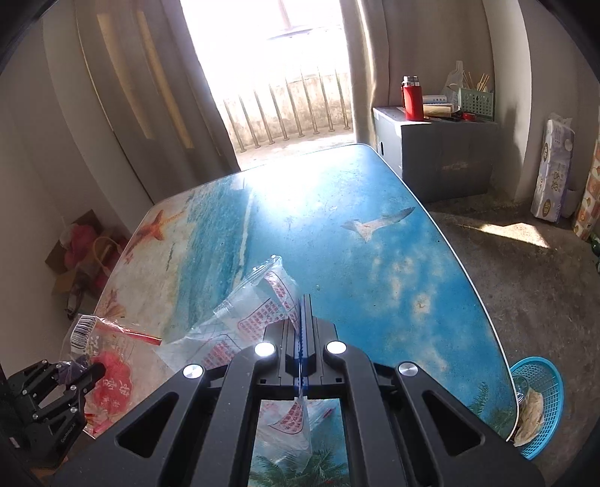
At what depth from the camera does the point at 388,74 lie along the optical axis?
2.624 ft

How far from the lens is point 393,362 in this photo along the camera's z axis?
167 mm

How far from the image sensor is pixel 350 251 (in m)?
0.266

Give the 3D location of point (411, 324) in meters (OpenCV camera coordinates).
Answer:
(0.105, 0.071, 0.185)

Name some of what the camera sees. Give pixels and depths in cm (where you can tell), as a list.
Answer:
- grey cabinet (443, 157): 79.4 cm
- blue trash basket (540, 397)

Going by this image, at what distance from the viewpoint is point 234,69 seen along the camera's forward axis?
153.4cm

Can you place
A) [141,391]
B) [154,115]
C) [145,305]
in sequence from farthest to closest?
1. [154,115]
2. [145,305]
3. [141,391]

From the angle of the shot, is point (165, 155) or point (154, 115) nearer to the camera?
point (154, 115)

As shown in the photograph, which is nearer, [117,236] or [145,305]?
[145,305]

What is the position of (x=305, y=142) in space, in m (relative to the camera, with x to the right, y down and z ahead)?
(0.073, -0.927, 1.880)

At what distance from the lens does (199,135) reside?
3.089 feet

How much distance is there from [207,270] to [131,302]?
158 millimetres

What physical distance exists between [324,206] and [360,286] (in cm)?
15.2

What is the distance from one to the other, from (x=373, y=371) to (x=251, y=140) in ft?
7.736

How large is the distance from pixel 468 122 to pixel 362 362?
1.073 metres

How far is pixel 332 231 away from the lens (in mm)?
297

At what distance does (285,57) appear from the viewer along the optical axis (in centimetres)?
147.1

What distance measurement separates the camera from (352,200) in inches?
13.13
